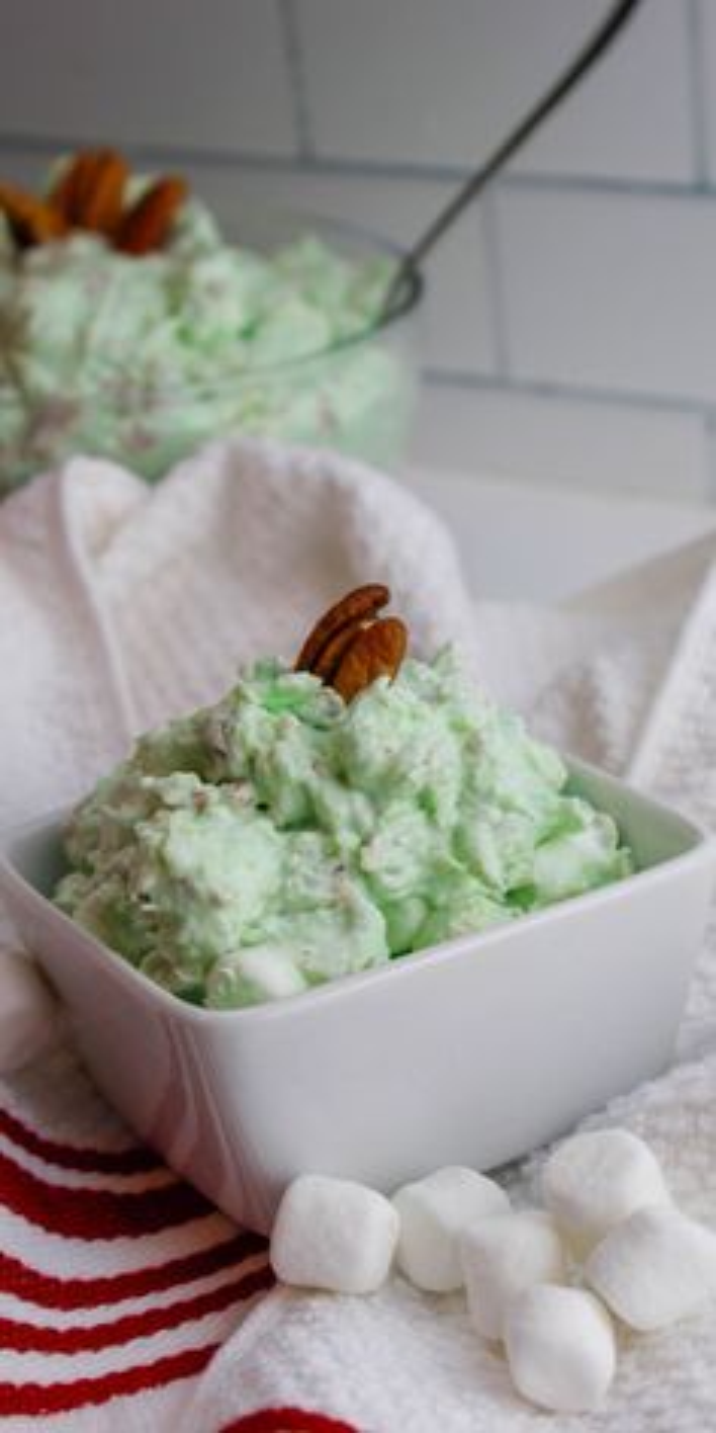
Question: How much farther away does the point at (295, 347) sit than the white marshmallow @ (508, 1264)?
A: 296 mm B: 821 mm C: 493 mm
Answer: A

Question: What's the distance to the whipped green dessert @ (329, 833) from the camera position?
A: 305 mm B: 652 mm C: 143 mm
Answer: B

Question: quick check: the point at (50, 329) or the pecan half @ (356, 642) closer to cam?
A: the point at (50, 329) B: the pecan half @ (356, 642)
Answer: B

